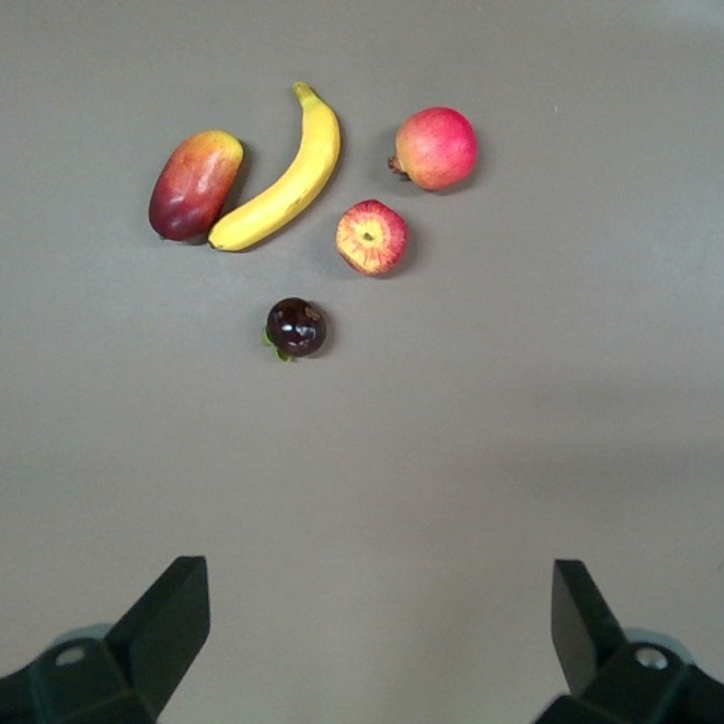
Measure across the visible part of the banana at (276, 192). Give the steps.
Actual size ≈ 16.5 cm
Opposite edges: (245, 248), (326, 105)
Size in the image = sqrt((326 - 245)^2 + (248 - 105)^2) = 164 px
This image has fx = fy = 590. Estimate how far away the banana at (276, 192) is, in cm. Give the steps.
Depth = focal length * actual size / size in the image = 590 * 16.5 / 164 = 59.4 cm
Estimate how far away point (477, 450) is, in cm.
64.0
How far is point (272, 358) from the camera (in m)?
0.632
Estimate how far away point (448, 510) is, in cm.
64.7
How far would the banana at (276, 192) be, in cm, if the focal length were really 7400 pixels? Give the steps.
Depth = focal length * actual size / size in the image = 7400 * 16.5 / 164 = 744.5 cm
